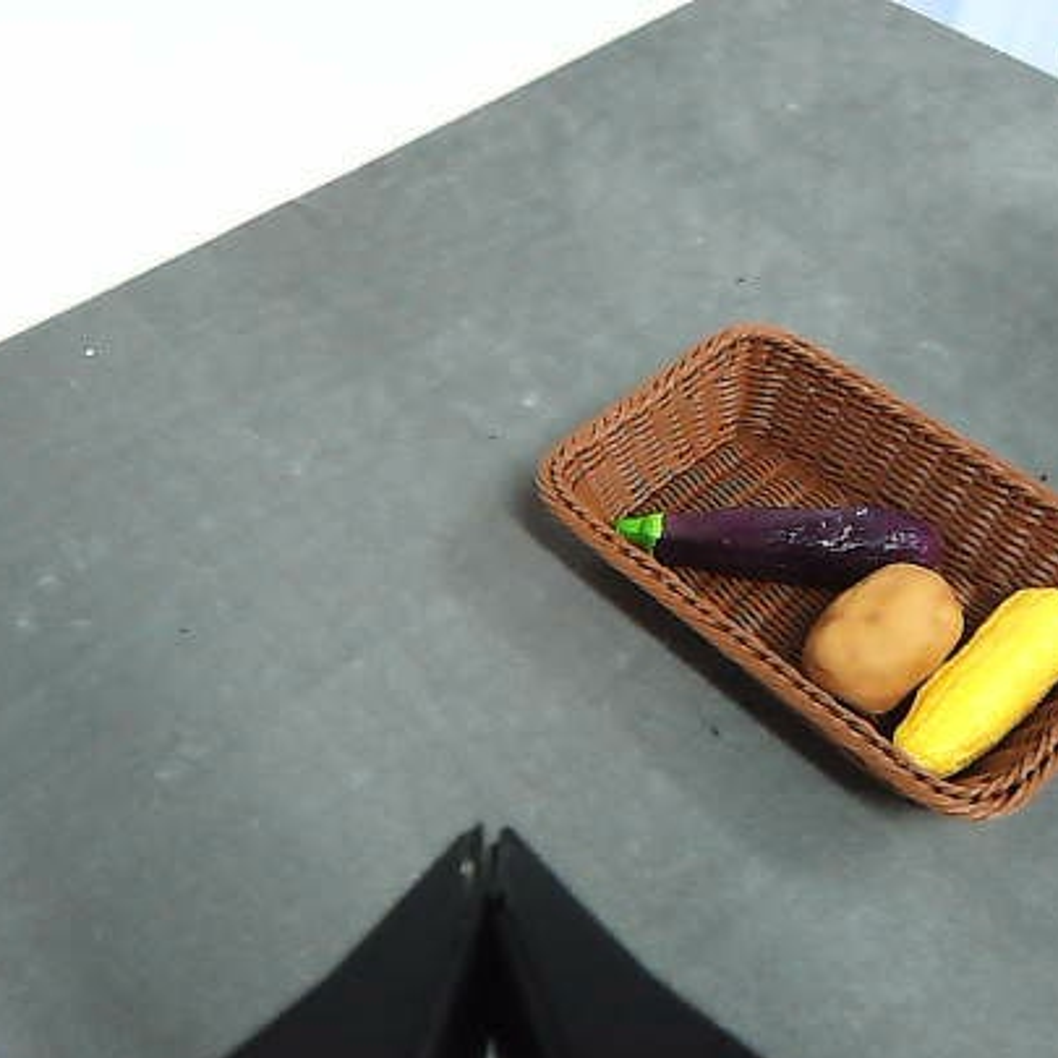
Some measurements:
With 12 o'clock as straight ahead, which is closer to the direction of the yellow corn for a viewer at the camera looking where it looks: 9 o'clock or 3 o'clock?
3 o'clock
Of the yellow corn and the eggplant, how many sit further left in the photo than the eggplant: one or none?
none
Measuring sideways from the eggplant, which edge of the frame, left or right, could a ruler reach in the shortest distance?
right
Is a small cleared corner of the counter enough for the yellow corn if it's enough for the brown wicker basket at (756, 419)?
yes
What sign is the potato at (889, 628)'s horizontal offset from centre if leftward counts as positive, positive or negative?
negative
